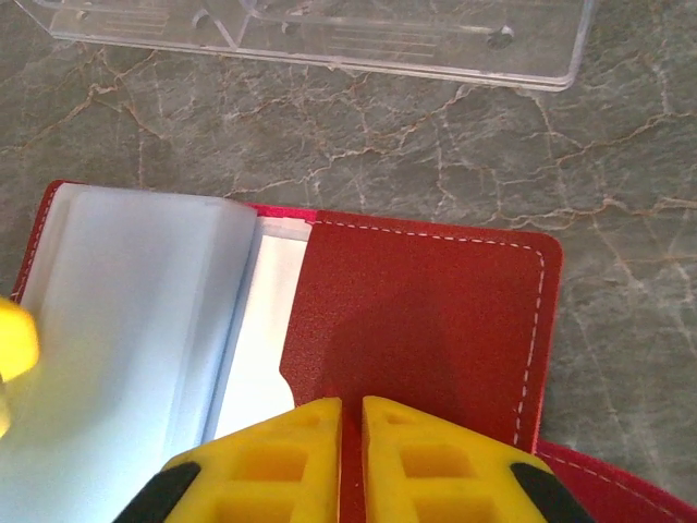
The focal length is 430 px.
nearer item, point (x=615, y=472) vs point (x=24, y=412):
point (x=615, y=472)
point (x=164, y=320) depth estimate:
0.10 meters
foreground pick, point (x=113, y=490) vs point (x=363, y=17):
point (x=113, y=490)
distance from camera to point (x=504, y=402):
0.08 meters
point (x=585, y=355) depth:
0.09 meters
